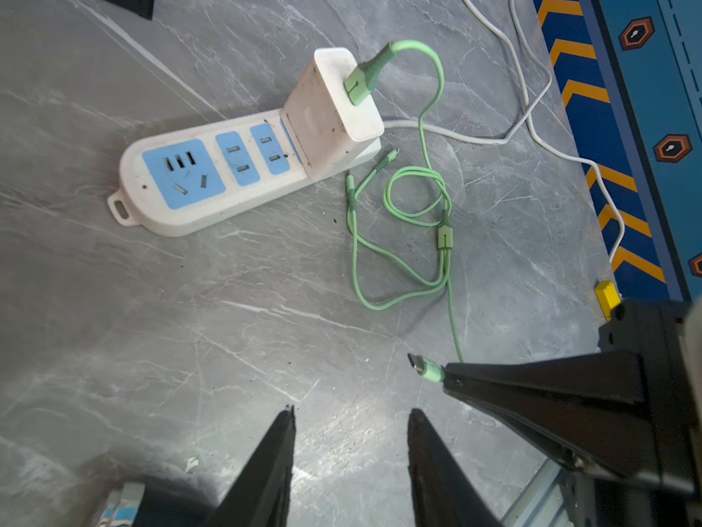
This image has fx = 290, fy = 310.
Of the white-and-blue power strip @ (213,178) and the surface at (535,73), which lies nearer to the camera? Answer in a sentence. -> Comparing the white-and-blue power strip @ (213,178) and the surface at (535,73), the smaller distance from the camera belongs to the white-and-blue power strip @ (213,178).
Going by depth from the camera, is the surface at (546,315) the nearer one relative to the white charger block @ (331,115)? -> No.
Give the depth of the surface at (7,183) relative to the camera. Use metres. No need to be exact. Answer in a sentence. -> The surface at (7,183) has a depth from the camera of 0.16 metres.
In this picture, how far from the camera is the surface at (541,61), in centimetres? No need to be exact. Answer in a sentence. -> The depth of the surface at (541,61) is 53 centimetres.
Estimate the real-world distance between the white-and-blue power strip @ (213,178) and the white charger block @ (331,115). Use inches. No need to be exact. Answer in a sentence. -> The vector from the white-and-blue power strip @ (213,178) to the white charger block @ (331,115) has a length of 3 inches.
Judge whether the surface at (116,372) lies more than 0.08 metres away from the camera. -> Yes.
